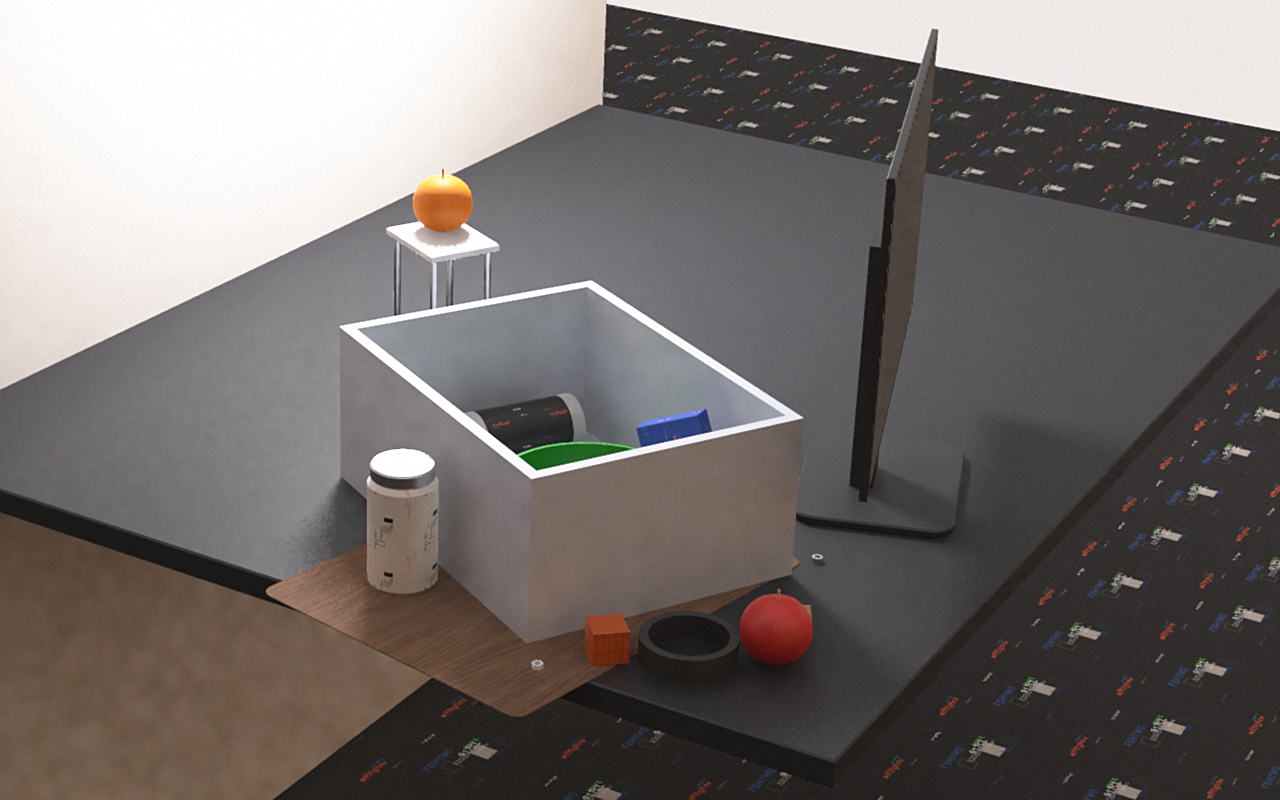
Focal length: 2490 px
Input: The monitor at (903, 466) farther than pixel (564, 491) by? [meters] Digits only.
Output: 0.41
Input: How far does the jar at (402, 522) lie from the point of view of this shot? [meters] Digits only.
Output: 2.35
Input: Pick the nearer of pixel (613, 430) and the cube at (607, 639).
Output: cube at (607, 639)
